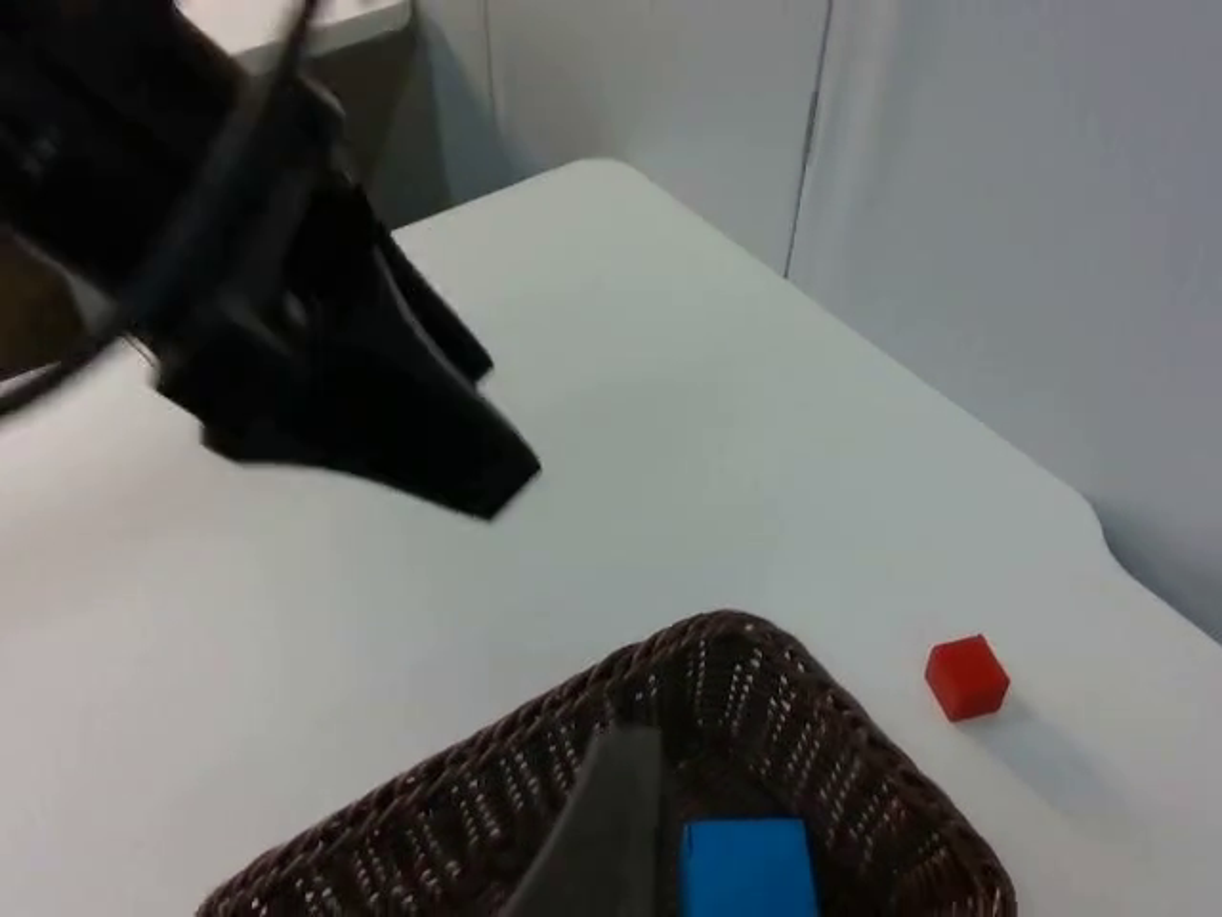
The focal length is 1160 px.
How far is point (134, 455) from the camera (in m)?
0.700
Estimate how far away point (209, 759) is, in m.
0.567
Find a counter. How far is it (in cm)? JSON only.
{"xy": [650, 400], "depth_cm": 74.6}
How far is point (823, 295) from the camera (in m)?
0.810
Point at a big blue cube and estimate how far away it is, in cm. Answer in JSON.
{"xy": [745, 870], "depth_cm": 46.7}
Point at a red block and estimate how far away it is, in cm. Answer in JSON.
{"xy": [969, 679], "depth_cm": 57.6}
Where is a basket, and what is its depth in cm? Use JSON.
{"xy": [764, 717], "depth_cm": 55.2}
